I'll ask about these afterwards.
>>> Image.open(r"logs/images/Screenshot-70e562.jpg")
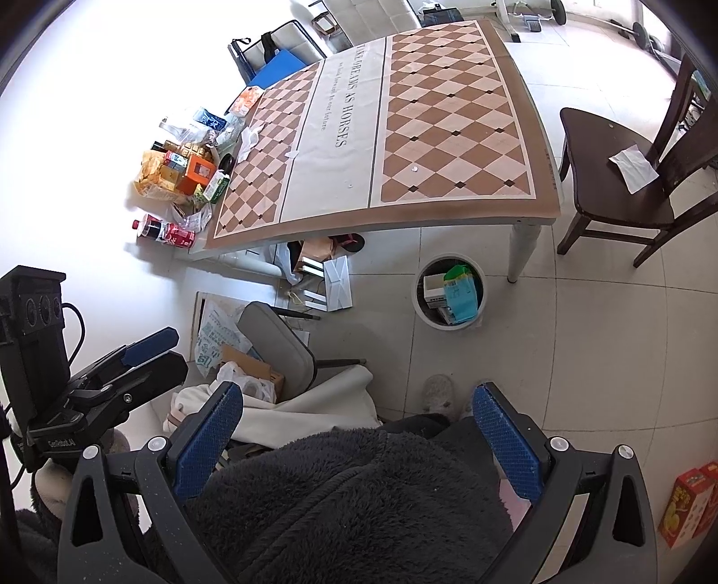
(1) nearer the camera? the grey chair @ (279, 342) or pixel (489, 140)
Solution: Pixel (489, 140)
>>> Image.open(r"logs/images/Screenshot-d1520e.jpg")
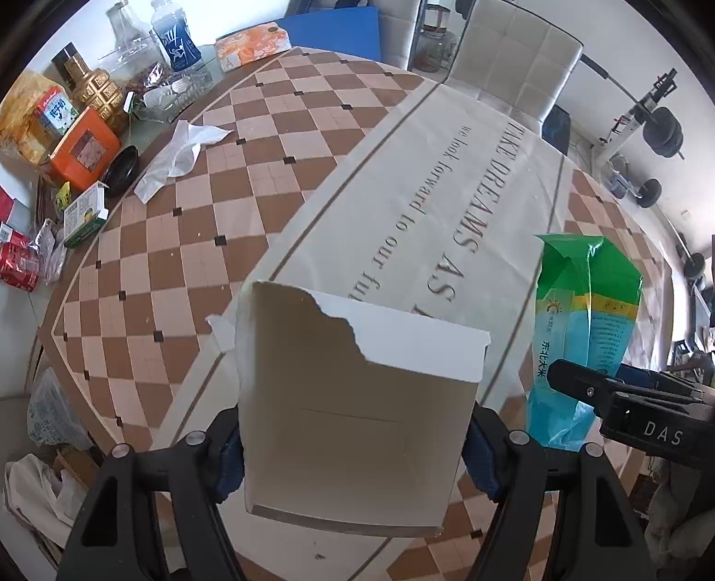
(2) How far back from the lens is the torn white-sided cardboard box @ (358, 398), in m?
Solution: 0.077 metres
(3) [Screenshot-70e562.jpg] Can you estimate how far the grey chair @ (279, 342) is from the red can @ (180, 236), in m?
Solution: 0.501 metres
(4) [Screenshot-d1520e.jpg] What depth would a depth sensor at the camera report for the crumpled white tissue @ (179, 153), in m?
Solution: 0.302 metres
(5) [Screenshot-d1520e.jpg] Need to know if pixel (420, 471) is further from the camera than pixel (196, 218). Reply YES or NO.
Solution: NO
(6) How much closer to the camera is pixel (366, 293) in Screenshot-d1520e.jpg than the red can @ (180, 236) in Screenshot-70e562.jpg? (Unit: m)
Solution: 0.499 metres
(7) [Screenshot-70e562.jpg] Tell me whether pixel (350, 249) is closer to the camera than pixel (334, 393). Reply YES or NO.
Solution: NO
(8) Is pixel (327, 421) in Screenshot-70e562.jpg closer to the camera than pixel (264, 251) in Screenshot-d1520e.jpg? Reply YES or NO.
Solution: NO
